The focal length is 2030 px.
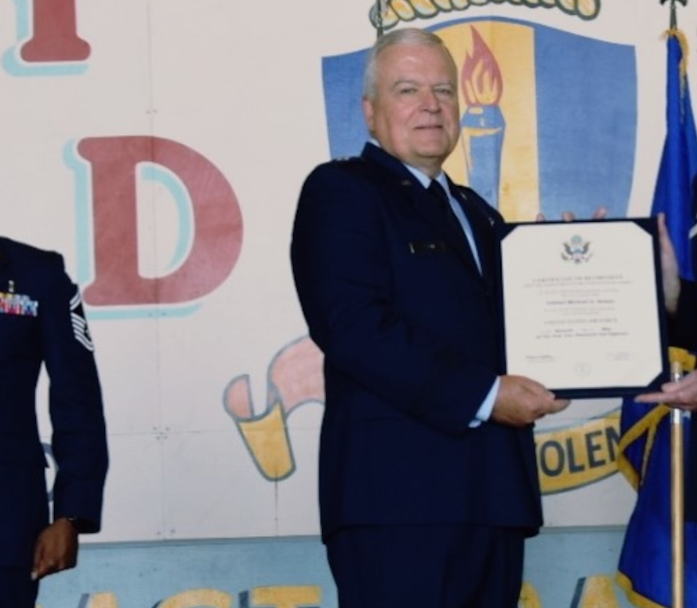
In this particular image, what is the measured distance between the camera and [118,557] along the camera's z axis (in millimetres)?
6652

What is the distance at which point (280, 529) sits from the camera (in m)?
6.64

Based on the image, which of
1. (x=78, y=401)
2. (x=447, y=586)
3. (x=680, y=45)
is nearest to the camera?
(x=447, y=586)

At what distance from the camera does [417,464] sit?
127 inches

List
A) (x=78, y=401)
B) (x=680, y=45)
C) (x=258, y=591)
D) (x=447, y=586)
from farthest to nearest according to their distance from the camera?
(x=258, y=591) → (x=680, y=45) → (x=78, y=401) → (x=447, y=586)

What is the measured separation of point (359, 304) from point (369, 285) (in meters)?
0.05

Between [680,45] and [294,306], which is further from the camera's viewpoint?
[294,306]

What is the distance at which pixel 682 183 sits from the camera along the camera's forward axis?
563 centimetres

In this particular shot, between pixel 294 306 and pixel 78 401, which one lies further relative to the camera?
pixel 294 306

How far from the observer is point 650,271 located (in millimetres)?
3353

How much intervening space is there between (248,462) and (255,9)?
4.91 feet

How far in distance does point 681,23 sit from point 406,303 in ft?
11.9

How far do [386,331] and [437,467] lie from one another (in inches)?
9.2

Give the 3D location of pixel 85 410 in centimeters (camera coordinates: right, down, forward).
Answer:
(-53, 22, 416)

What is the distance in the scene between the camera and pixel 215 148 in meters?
6.81

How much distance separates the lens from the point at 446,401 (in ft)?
10.4

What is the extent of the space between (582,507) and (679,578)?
95cm

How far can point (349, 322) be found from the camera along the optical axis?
3.23m

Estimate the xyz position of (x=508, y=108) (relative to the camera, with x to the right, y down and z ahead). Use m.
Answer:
(0.53, -0.64, 6.78)

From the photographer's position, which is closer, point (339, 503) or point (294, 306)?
point (339, 503)

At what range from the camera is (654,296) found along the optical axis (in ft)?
11.0

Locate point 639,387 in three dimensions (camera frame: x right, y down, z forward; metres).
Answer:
(0.47, 0.14, 3.30)

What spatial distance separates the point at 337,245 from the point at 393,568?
526 millimetres
